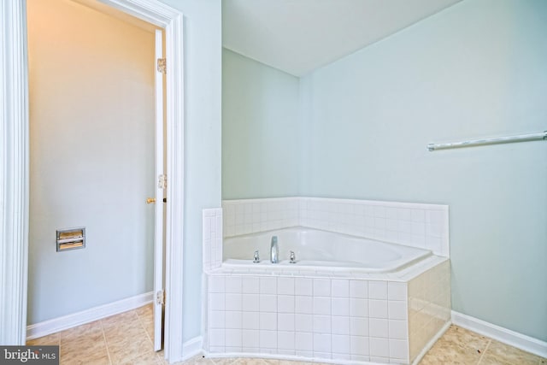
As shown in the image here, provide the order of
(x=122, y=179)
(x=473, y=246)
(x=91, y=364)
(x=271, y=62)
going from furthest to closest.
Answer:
(x=271, y=62), (x=122, y=179), (x=473, y=246), (x=91, y=364)

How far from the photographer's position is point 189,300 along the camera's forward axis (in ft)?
4.83

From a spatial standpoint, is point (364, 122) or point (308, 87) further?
point (308, 87)

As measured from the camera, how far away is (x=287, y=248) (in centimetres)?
253

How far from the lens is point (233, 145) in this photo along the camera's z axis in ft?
7.86

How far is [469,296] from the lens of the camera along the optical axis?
1728 millimetres

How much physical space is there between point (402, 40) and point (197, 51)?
65.8 inches

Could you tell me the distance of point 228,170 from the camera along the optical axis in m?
2.35

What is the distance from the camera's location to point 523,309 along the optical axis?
1518 millimetres

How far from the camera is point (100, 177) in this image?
6.37 feet

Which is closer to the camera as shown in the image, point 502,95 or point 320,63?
point 502,95

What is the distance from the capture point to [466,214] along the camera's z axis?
5.70 ft

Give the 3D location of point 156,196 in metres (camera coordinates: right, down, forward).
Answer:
(-0.72, 0.08, 1.52)

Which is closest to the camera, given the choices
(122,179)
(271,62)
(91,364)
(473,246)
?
(91,364)

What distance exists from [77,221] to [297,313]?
1.71m

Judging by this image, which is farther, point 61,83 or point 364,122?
point 364,122

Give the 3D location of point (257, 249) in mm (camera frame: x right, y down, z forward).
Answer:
(-150, 634, 2352)

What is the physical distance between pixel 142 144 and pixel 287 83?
1672 millimetres

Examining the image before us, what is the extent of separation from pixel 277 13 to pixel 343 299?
6.54ft

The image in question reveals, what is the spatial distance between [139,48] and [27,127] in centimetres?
148

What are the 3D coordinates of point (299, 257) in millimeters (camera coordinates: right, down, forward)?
(266, 766, 2520)

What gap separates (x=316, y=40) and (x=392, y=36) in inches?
25.1

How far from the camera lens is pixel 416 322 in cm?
141
